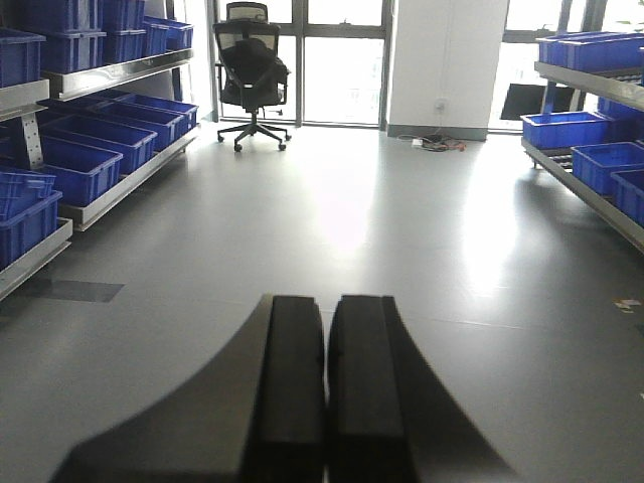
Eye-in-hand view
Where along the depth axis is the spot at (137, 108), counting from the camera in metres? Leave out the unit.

3.22

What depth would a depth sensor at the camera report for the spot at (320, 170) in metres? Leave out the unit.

3.48

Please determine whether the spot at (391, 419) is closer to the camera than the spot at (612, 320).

Yes.

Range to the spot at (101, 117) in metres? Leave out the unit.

2.88

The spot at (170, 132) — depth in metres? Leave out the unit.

3.03

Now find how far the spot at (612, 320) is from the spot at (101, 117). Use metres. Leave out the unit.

2.70

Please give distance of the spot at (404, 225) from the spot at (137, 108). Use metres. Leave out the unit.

1.88

